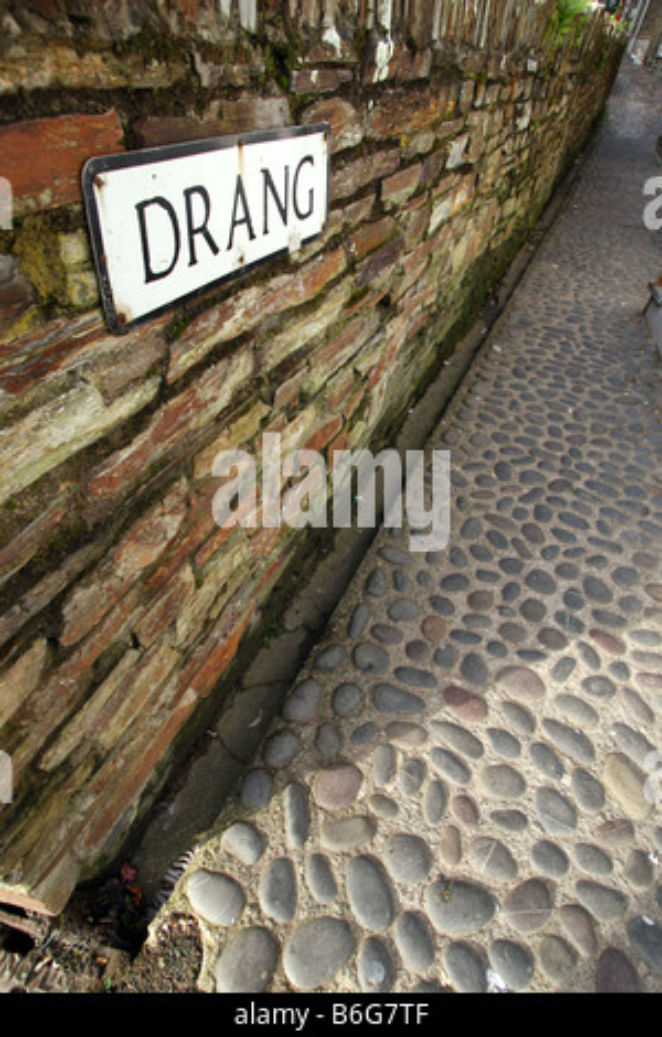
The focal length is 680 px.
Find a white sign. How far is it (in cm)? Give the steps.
Pixel: (201, 215)
Edge pixels: (95, 259), (327, 159)
Apparent span = √((327 − 95)² + (259 − 159)²) = 253 px
Real span ≈ 37.0 cm
Depth = focal length × real span / apparent span = 680 × 37.0 / 253 = 99.4 cm
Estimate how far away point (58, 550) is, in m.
0.976
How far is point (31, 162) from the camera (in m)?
0.757
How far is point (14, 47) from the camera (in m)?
0.710
